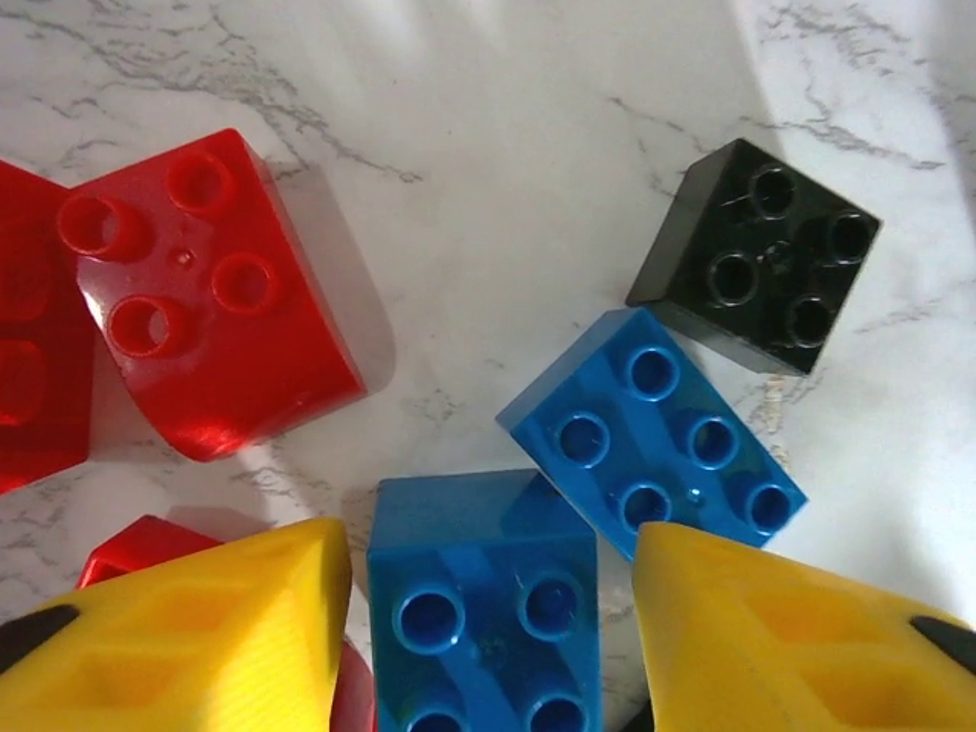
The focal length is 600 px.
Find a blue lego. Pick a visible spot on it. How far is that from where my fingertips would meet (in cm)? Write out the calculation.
Where the fingertips would meet: at (492, 549), depth ≈ 9.5 cm
Blue lego: at (482, 557), depth ≈ 8.2 cm
Ahead = object depth - fingertip depth = 8.2 - 9.5 = -1.3 cm
Right of the fingertips ≈ -0.1 cm
Down from the fingertips ≈ -0.3 cm
Total distance = √(ahead² + right² + down²) = √((-1.3)² + (-0.1)² + (-0.3)²) = 1.3 cm
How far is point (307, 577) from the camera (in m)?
0.076
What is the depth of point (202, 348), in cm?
9.1
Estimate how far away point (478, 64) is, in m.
0.114
